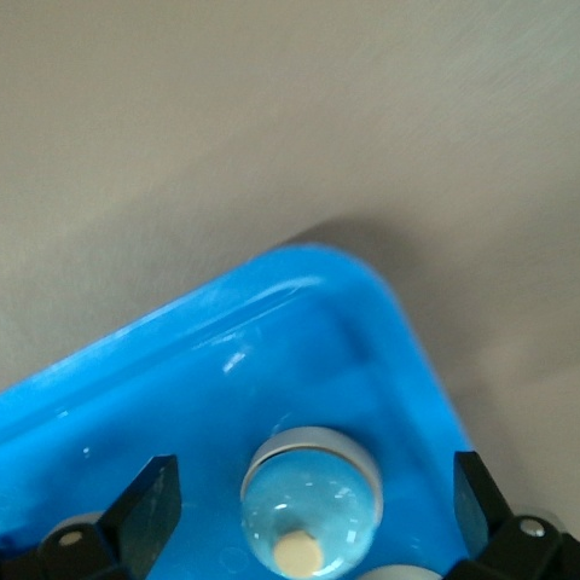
How far to go forward till I'm level with the blue bell in cm? Digits only. 1.9
does the gripper's pointing line pass within 4cm of the blue bell yes
